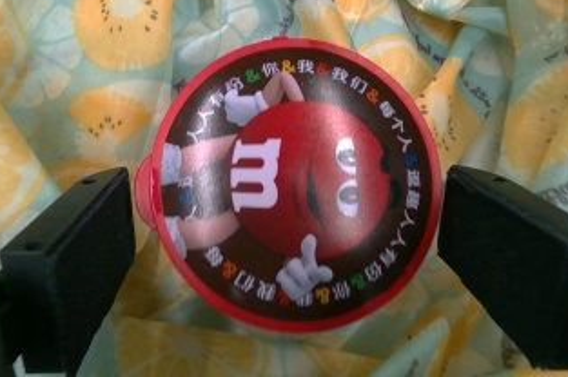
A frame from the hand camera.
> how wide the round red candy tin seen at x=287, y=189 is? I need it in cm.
Approximately 6.0 centimeters
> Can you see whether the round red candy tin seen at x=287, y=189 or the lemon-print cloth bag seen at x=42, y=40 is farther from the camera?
The lemon-print cloth bag
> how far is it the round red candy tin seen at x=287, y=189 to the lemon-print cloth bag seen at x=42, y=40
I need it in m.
Approximately 0.113 meters
